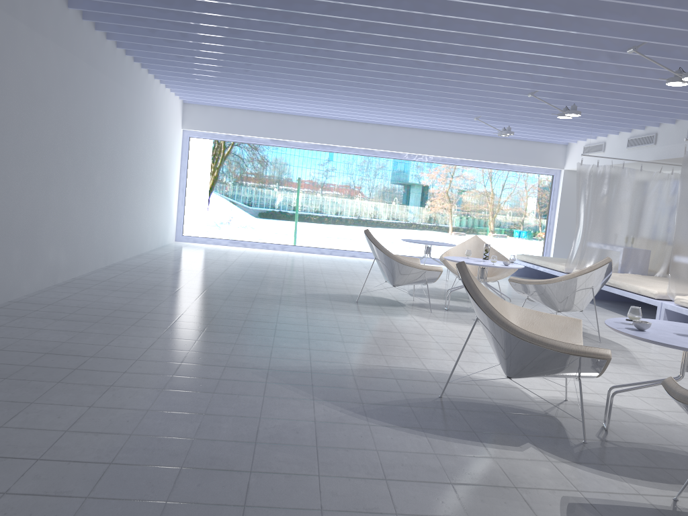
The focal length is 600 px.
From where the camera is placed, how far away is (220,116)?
1051cm

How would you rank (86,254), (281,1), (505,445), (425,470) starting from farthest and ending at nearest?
1. (86,254)
2. (281,1)
3. (505,445)
4. (425,470)

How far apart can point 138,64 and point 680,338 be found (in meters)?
6.86

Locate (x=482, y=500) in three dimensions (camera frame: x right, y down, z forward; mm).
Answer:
(495, 868, 2135)

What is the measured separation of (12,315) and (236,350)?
5.48ft

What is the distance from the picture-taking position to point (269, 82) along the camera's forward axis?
779cm

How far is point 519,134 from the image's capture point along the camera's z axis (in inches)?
416

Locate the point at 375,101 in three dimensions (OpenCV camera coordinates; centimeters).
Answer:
(46, -226, 859)

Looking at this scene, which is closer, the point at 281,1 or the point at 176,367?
the point at 176,367

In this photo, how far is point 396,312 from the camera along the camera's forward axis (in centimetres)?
578

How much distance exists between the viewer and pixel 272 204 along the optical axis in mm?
12493

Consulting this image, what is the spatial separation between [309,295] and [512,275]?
5.44m

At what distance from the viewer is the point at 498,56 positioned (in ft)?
18.1

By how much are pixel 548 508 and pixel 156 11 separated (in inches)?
197

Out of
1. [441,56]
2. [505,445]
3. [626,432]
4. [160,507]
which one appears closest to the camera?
[160,507]

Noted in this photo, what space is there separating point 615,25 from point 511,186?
8463mm

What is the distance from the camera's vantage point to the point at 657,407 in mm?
3476

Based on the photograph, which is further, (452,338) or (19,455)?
(452,338)

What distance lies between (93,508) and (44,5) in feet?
14.2

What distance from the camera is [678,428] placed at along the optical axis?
3.14 metres

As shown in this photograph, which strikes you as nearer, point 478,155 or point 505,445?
point 505,445

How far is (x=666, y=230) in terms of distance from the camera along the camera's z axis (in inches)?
332

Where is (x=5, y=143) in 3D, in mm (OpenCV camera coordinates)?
(-2456, -832, 4325)
